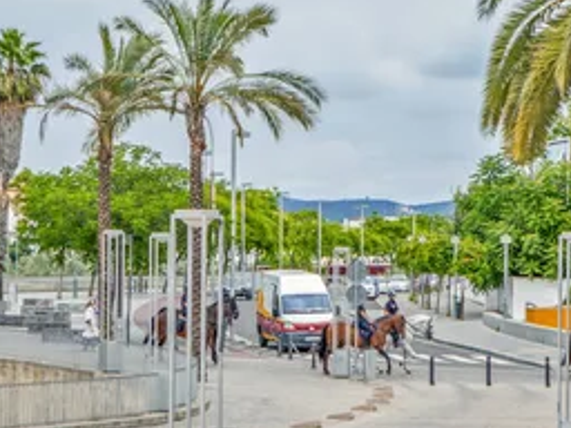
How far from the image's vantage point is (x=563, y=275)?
25988mm

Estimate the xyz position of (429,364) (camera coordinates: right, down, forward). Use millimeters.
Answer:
(3839, 4021, 43356)

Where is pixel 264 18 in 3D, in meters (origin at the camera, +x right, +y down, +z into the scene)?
(-0.55, -5.08, 42.21)

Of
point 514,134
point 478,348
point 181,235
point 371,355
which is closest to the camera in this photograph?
point 514,134

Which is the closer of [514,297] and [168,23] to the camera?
[168,23]

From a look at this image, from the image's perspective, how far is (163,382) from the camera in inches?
1157

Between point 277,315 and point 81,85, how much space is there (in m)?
10.7

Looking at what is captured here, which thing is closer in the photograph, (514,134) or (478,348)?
(514,134)

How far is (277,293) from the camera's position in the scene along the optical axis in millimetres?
51659

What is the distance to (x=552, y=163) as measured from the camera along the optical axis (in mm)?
76824

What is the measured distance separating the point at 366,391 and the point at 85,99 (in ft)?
44.1

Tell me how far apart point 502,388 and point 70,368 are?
10299mm

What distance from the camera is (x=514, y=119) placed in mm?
23010

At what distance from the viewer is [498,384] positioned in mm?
39516

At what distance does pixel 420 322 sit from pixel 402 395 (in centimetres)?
3055

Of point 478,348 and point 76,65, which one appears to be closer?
point 76,65

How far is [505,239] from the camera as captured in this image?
2577 inches

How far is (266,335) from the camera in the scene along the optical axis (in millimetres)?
52737

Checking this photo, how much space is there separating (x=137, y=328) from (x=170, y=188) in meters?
19.5

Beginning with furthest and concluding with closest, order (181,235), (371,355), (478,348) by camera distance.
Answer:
(181,235), (478,348), (371,355)

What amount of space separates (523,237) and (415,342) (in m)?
15.9

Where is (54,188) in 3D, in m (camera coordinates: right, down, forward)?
(-10.63, -1.18, 74.30)

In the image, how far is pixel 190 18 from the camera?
41.7 m
